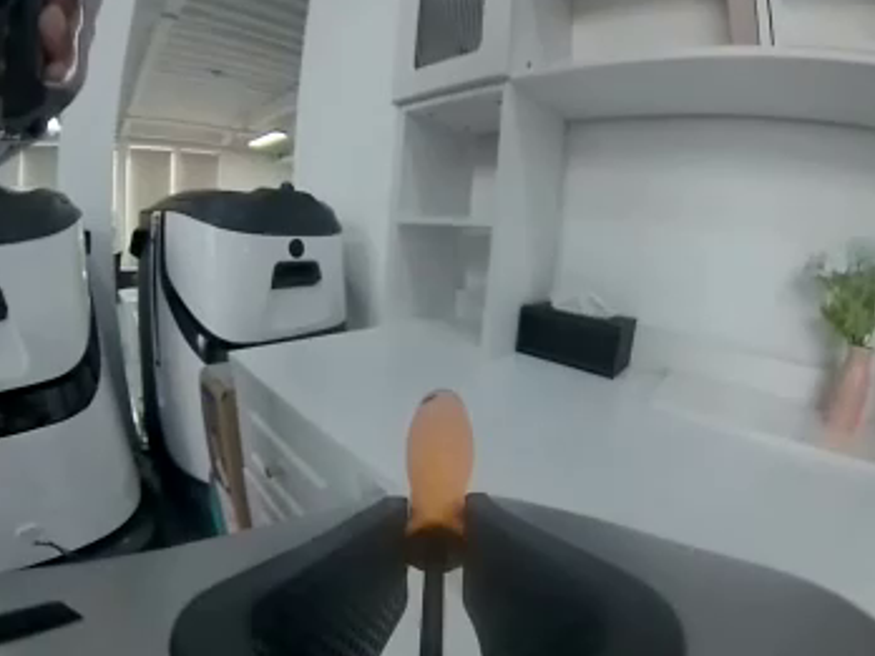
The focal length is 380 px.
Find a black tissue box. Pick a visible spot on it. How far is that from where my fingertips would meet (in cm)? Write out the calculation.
Where the fingertips would meet: at (425, 485), depth ~ 10.7 cm
Black tissue box: at (594, 345), depth ~ 65.2 cm
Forward = object depth - fingertip depth = 65.2 - 10.7 = 54.5 cm
Right of the fingertips ~ 26.7 cm
Down from the fingertips ~ 1.6 cm
Distance = sqrt(forward**2 + right**2 + down**2) = sqrt(54.5**2 + 26.7**2 + 1.6**2) = 60.7 cm
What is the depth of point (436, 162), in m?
0.88
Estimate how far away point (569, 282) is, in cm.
82.5
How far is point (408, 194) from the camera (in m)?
0.84
